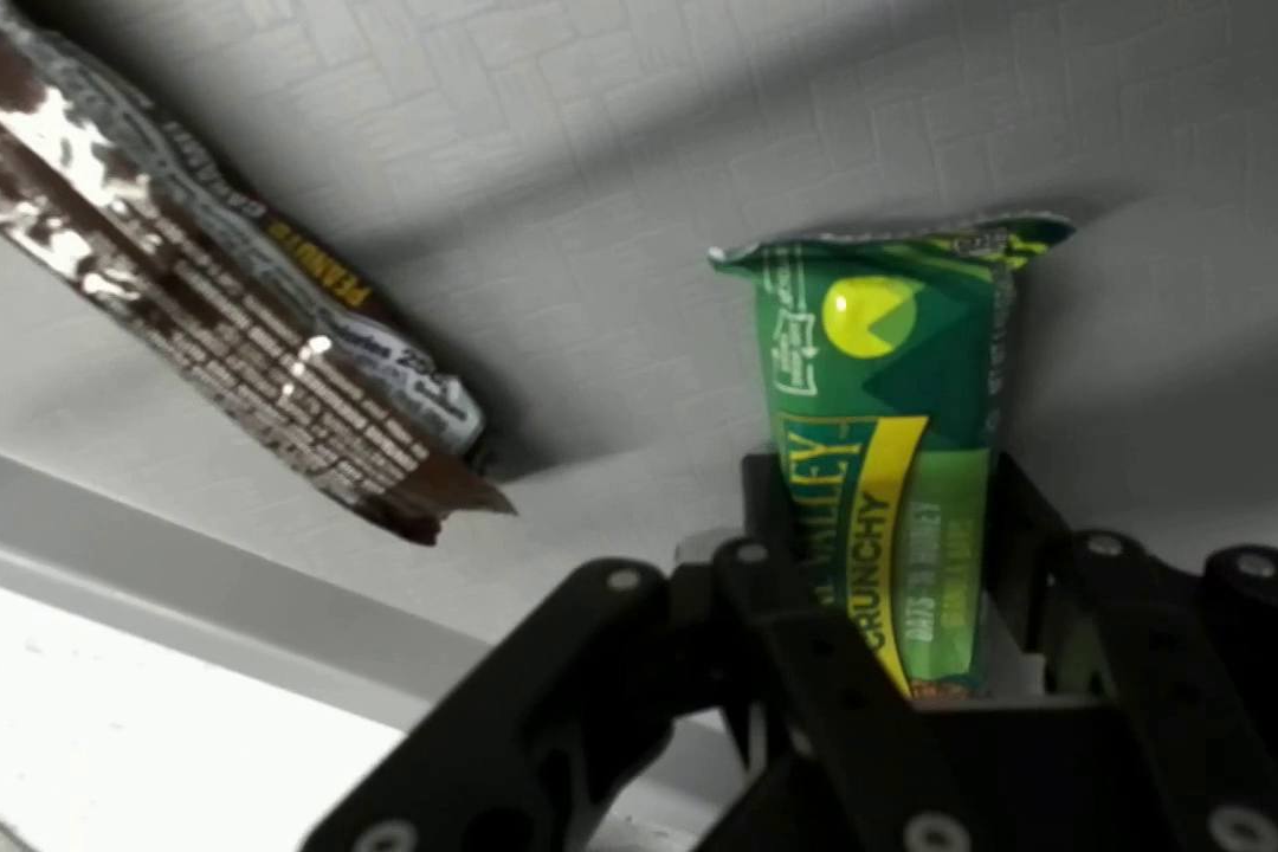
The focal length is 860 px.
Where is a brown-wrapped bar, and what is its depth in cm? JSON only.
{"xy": [228, 312], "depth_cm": 13.2}
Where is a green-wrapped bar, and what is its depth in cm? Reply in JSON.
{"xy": [885, 402], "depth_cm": 14.2}
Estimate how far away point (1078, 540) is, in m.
0.12
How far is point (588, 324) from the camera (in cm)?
16.2
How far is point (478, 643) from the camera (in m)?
0.20
